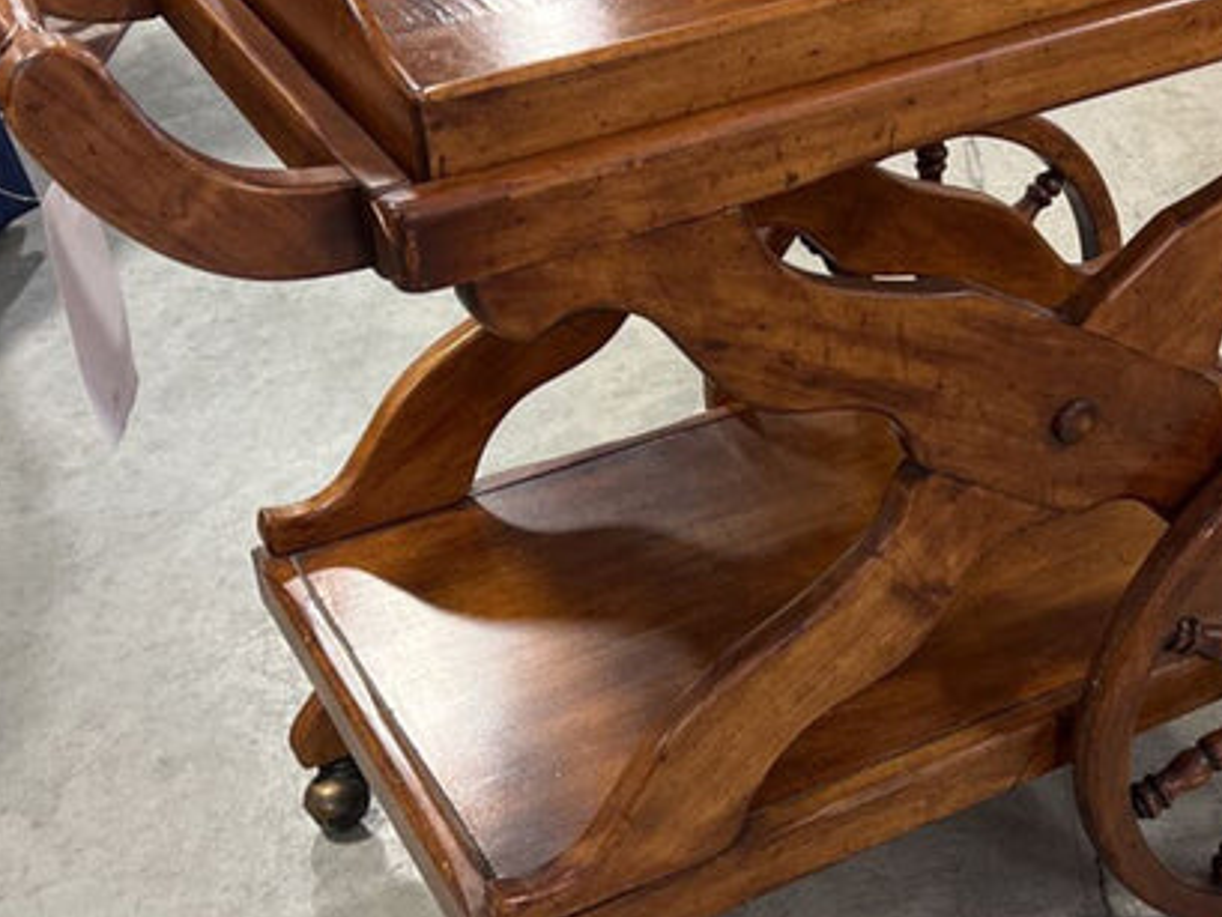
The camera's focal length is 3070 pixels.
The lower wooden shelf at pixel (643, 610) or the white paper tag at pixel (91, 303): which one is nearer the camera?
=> The white paper tag is in front.
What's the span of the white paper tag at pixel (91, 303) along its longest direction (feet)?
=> Looks like 0.5 feet.
